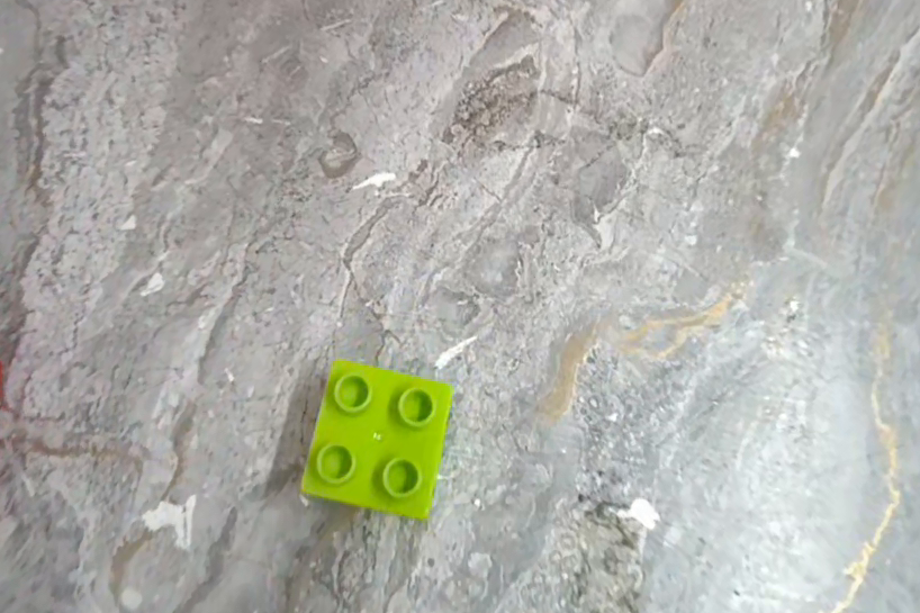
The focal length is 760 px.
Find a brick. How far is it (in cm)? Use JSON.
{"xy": [380, 436], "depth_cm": 19.3}
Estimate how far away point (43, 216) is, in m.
0.22
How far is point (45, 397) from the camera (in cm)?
20.1
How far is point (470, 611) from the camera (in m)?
0.19
